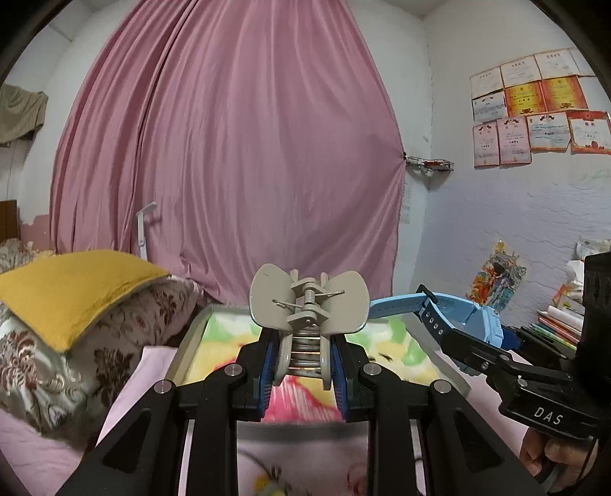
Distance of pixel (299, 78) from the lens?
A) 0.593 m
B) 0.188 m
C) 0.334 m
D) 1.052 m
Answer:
D
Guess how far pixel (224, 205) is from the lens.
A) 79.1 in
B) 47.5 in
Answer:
B
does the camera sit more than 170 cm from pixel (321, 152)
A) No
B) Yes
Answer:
A
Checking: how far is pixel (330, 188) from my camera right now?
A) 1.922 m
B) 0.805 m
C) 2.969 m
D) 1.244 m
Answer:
D
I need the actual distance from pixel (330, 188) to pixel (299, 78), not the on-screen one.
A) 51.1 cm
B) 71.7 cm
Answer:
B
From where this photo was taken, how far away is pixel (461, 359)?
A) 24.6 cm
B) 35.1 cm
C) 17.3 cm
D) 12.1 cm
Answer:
D
